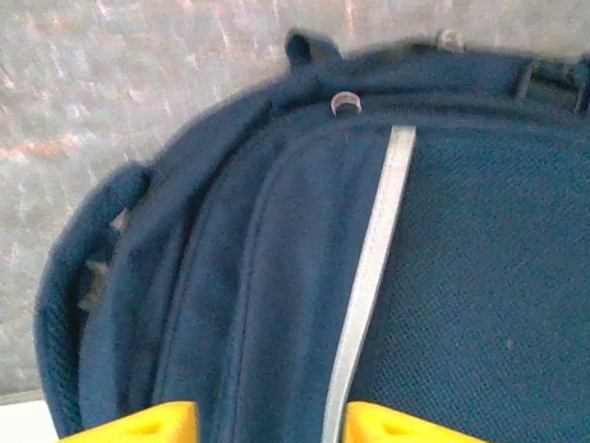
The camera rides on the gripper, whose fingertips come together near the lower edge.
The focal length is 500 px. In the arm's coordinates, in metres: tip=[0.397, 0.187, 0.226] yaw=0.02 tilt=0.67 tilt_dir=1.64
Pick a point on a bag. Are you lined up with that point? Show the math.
Bag: at (498, 281)
Where the gripper would land, going straight down: (286, 383)
Error right in the picture ≈ 0.085 m
Error up in the picture ≈ 0.038 m
Picture right, in the arm's axes = (cos(yaw), sin(yaw)) = (cos(0.02), sin(0.02)) = (1.000, 0.020)
Picture up, in the arm's axes = (-sin(yaw), cos(yaw)) = (-0.020, 1.000)
Move = error right · picture right + error up · picture up = 0.085 · (1.000, 0.020) + 0.038 · (-0.020, 1.000) = (0.084, 0.040) m
Goal = tip + move = (0.397, 0.187) + (0.084, 0.040) = (0.481, 0.227) m
Distance to move = √(0.084² + 0.040²) = 0.093 m
Lined up (within 0.02 m)? 0.093 ≥ 0.02, so no
